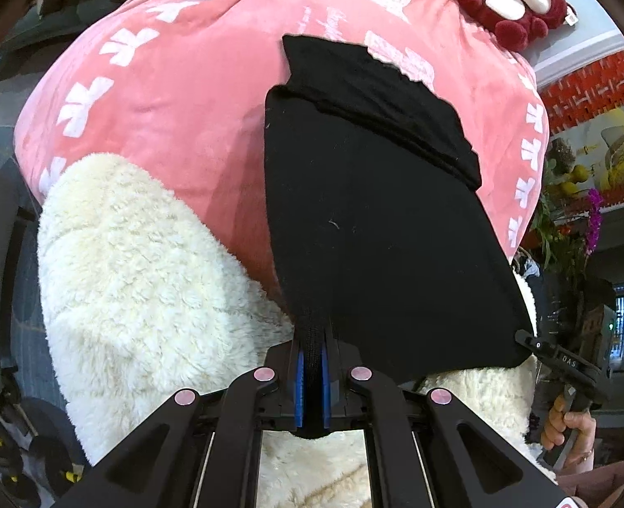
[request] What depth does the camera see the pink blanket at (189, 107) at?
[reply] ~27.5 cm
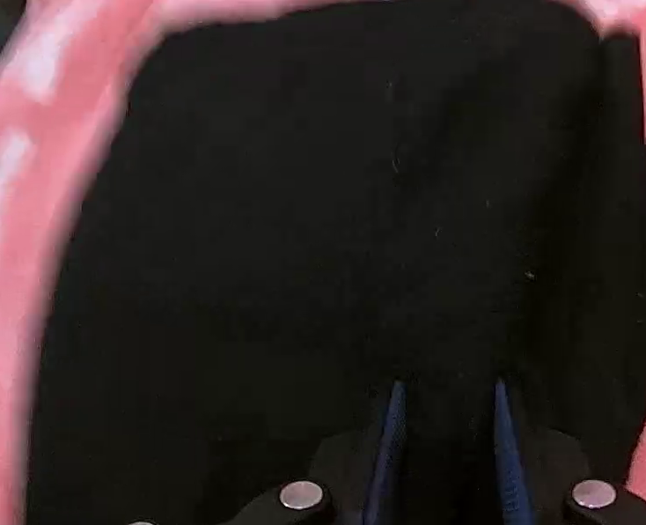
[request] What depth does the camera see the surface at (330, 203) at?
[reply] ~13.5 cm
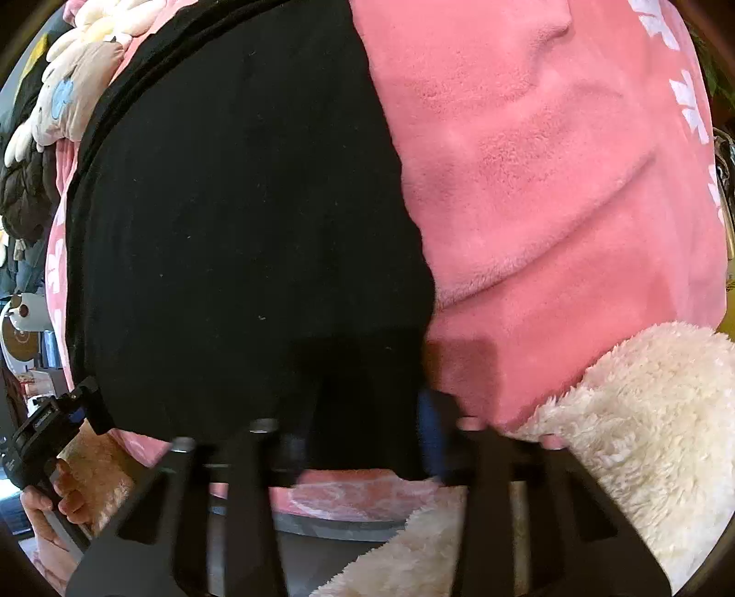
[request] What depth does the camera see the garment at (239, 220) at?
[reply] ~12.8 cm
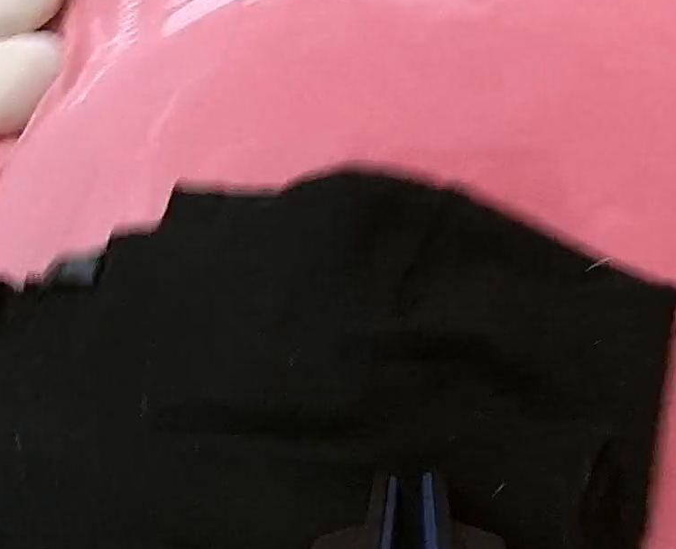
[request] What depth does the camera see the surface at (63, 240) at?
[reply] ~26.4 cm
